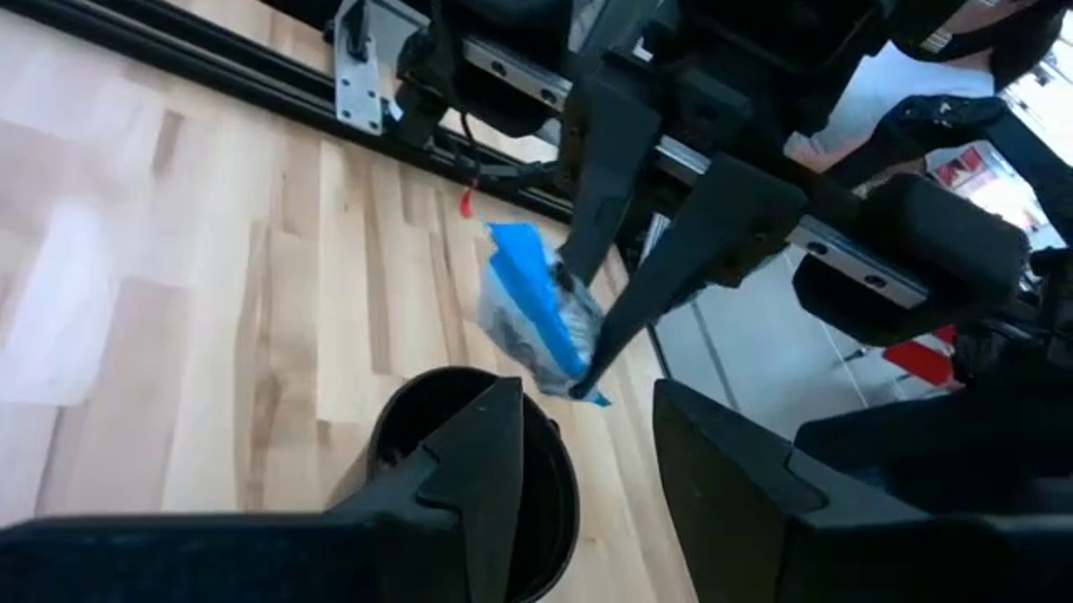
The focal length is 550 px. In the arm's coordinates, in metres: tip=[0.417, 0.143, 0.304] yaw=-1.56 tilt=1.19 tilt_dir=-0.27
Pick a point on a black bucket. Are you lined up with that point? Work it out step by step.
Black bucket: pixel (441, 391)
Spot straight below the gripper: below the image
Gap right in the image ≈ 0.055 m
Gap up in the image ≈ 0.144 m
Image right, in the arm's axes = (cos(yaw), sin(yaw)) = (cos(-1.56), sin(-1.56)) = (0.011, -1.000)
Image up, in the arm's axes = (-sin(yaw), cos(yaw)) = (1.000, 0.011)
Move = gap right × image right + gap up × image up = 0.055 × (0.011, -1.000) + 0.144 × (1.000, 0.011) = (0.145, -0.053) m
Target = tip + move = (0.417, 0.143) + (0.145, -0.053) = (0.562, 0.090) m
Distance to move = √(0.145² + (-0.053)²) = 0.154 m
Lined up (within 0.02 m)? 0.154 ≥ 0.02, so no
